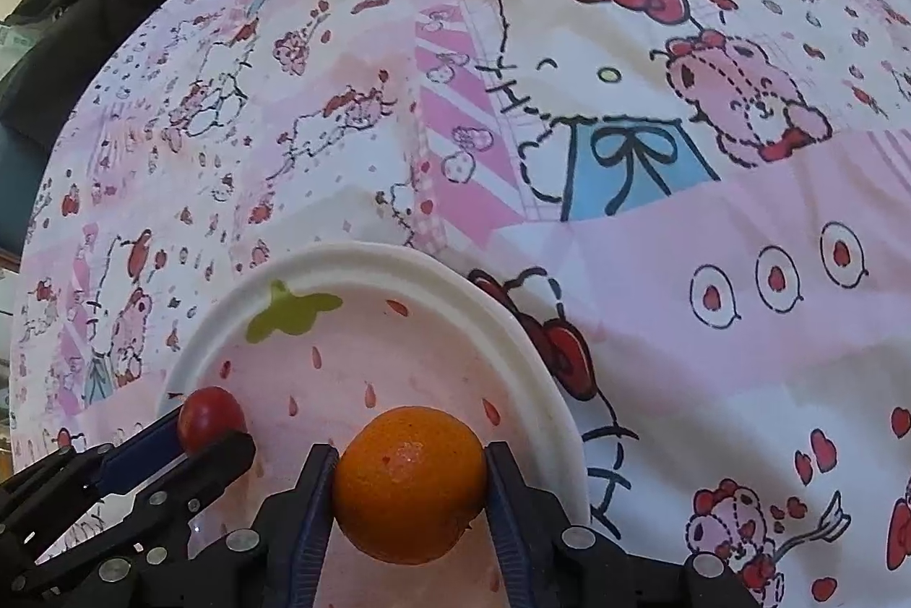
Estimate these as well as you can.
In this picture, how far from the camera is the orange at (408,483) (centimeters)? That's 9.8 cm.
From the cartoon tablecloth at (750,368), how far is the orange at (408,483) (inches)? Just about 3.6 in.
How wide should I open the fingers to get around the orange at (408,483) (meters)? The orange at (408,483): about 0.036 m.
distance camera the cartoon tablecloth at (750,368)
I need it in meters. That's 0.088 m.
